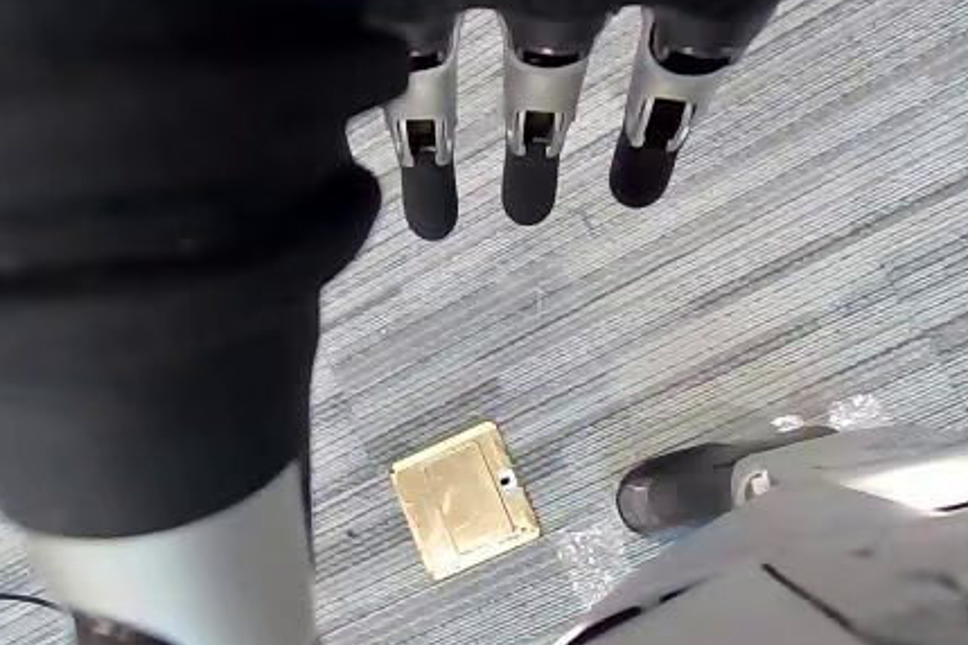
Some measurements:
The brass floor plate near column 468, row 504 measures 11.3 cm across.
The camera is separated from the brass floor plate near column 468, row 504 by 63.0 cm.
